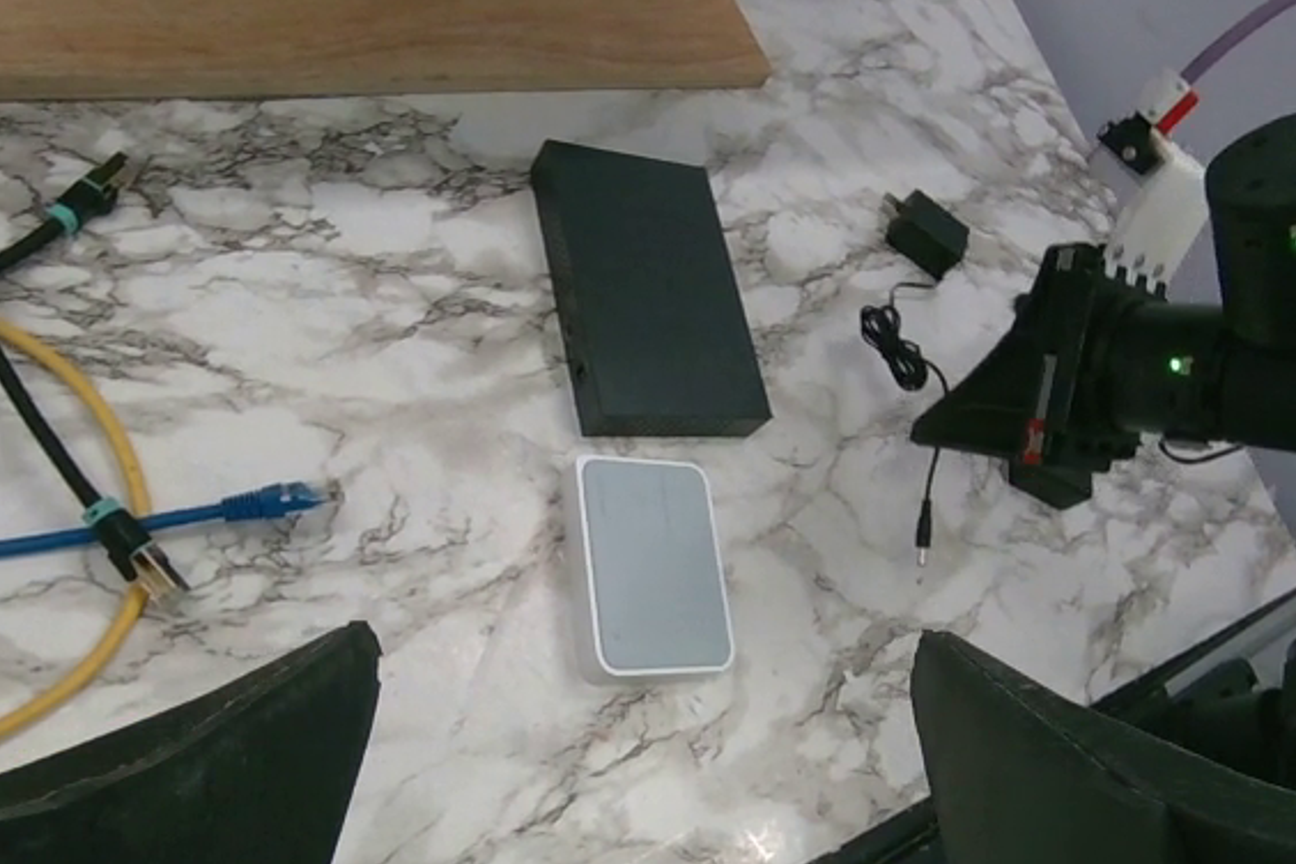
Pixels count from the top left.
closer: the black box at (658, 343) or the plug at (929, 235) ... the black box
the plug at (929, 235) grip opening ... 0.041 m
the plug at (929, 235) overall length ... 0.068 m
